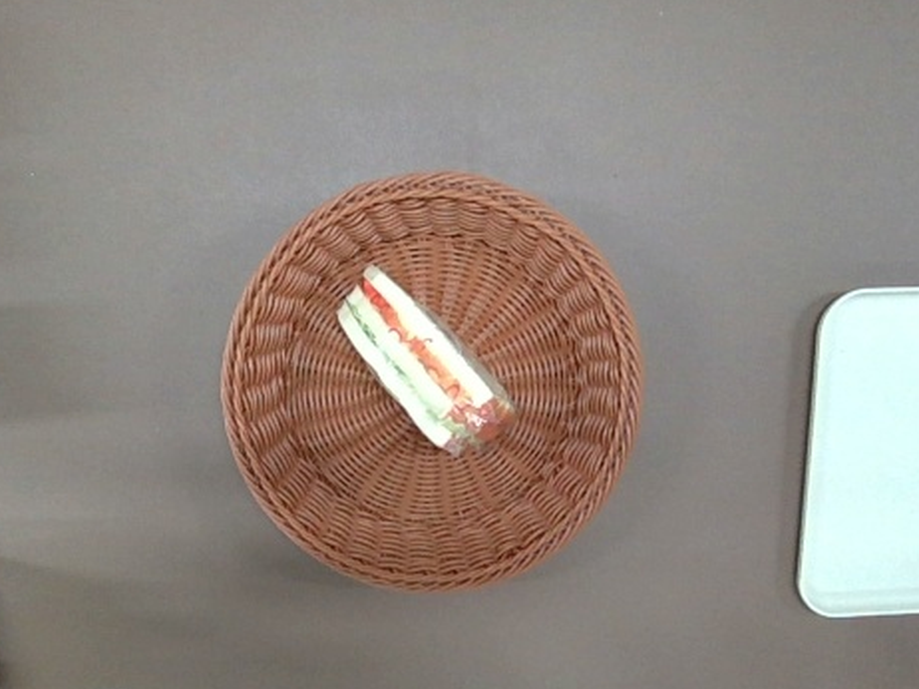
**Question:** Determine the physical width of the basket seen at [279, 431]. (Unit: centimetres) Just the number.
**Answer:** 29.2

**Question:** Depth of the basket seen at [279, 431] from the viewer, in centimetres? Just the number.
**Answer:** 57.2

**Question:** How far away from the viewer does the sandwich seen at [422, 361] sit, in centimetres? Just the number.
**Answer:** 48.4

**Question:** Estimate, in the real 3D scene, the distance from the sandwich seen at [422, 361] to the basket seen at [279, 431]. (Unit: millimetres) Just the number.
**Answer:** 144

